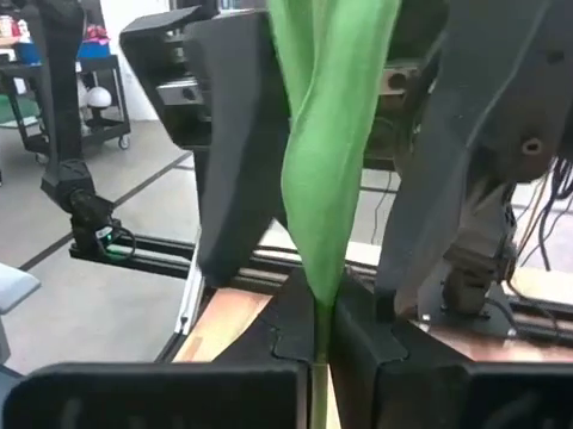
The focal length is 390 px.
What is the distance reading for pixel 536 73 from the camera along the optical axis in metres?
0.089

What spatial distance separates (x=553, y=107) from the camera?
9.6 centimetres

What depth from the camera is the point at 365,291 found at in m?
0.089

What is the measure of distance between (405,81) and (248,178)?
2.46 inches

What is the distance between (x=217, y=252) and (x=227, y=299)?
1.702ft

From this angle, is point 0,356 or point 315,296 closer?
point 315,296

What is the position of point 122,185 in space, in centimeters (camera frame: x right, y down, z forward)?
(-123.1, -21.9, 287.5)

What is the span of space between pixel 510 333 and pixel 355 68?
540mm

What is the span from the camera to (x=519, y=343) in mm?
513

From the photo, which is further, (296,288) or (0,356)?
(0,356)

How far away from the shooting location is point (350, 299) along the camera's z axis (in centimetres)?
8.4

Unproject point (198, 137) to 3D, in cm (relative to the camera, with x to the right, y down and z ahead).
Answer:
(-3.9, -3.4, 17.2)

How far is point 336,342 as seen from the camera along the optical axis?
8.5 centimetres

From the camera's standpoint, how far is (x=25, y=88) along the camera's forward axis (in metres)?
3.134

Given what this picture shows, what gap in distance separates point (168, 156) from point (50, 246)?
1.457 metres

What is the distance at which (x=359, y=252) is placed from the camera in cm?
68.1

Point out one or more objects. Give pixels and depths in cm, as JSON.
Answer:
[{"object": "leaves", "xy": [332, 143], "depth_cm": 8.3}]

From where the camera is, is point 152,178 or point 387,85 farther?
point 152,178
